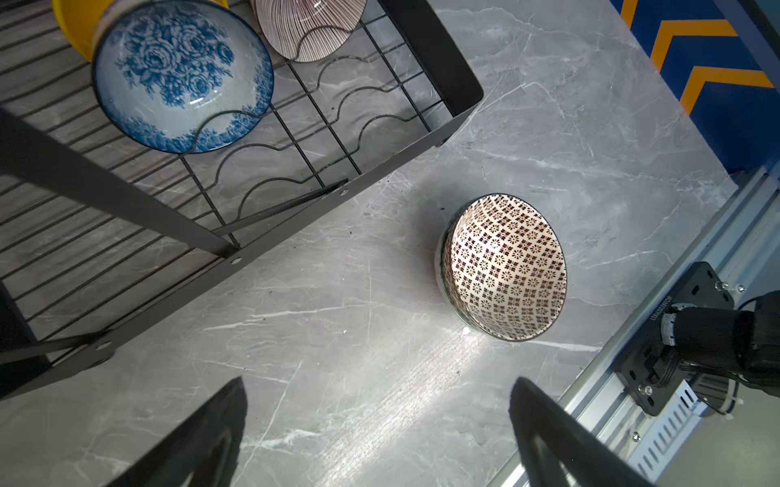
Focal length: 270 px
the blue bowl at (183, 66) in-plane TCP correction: 16.2 cm left and 10.5 cm up
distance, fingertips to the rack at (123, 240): 27.3 cm
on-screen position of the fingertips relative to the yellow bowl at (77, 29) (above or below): below
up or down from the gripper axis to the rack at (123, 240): down
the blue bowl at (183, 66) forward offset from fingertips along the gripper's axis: 20.4 cm
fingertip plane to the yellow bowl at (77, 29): 16.6 cm
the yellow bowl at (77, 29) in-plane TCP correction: 20.3 cm left and 12.4 cm up
